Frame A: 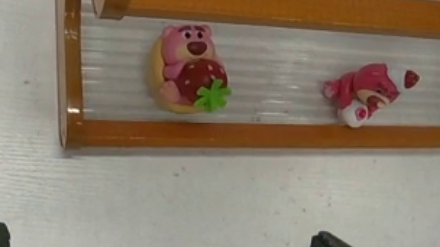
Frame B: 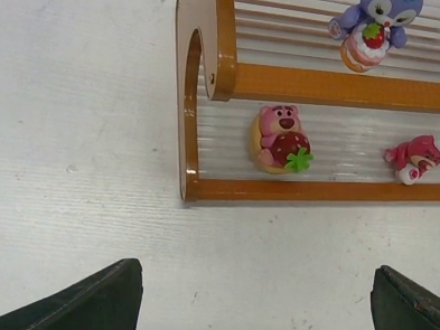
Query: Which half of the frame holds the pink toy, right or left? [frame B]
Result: right
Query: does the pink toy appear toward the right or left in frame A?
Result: right
